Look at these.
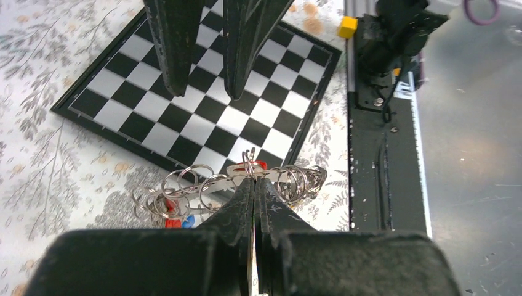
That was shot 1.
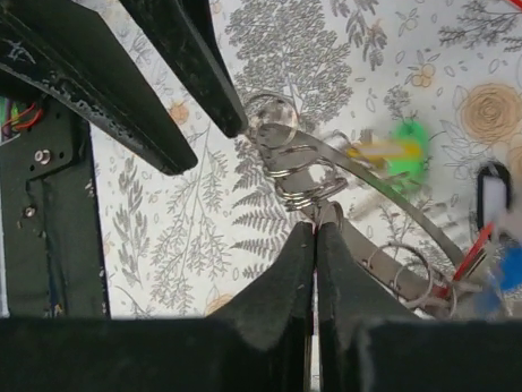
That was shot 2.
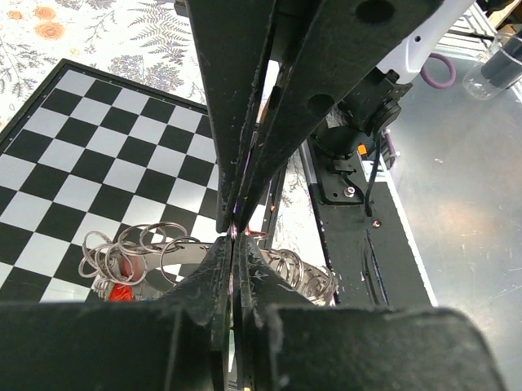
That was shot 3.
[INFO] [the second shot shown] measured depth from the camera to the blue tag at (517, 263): 27 cm
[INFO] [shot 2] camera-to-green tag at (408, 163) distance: 32 cm
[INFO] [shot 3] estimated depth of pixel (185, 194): 39 cm
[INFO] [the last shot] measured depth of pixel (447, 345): 3 cm
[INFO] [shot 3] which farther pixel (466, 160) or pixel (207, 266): pixel (466, 160)
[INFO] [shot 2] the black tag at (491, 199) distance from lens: 29 cm
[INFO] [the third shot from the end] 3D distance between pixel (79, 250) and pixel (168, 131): 34 cm
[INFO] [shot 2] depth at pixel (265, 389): 5 cm
